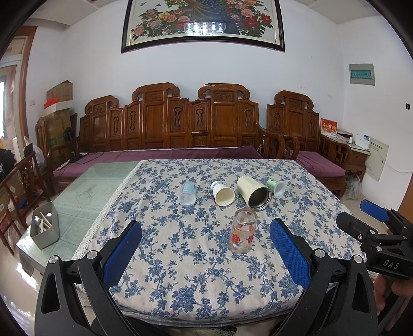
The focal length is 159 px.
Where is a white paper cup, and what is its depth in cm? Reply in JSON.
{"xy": [222, 193], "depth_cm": 52.8}
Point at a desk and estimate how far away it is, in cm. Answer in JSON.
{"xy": [160, 292], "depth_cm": 25.8}
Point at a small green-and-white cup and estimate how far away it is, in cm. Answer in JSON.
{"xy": [277, 186], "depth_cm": 57.2}
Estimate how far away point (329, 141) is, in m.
1.305
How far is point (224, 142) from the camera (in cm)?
153.5
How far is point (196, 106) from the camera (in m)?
1.468
